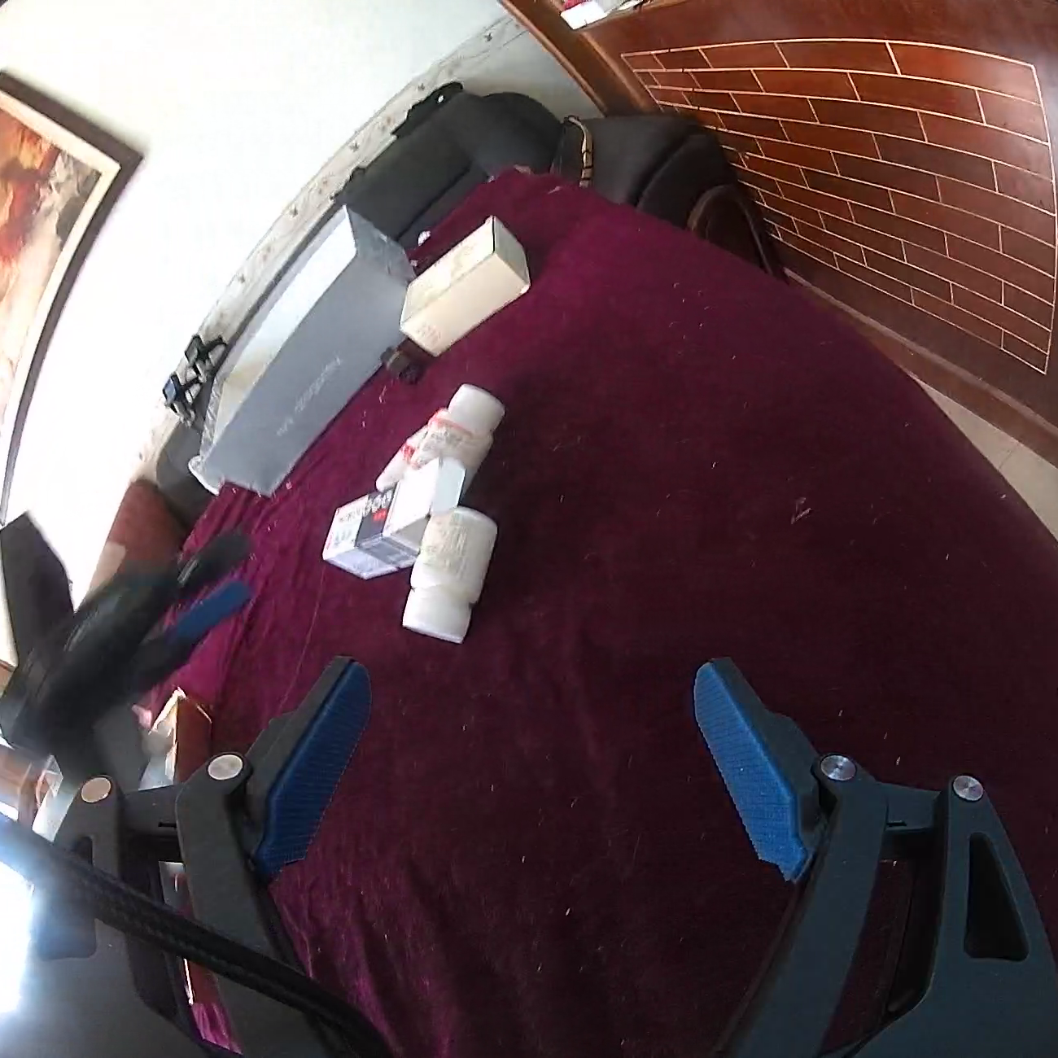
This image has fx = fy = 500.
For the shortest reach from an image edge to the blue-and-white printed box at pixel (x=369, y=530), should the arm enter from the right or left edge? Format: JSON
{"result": "left"}

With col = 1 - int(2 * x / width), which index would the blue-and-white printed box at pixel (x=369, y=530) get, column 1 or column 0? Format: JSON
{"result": "column 1"}

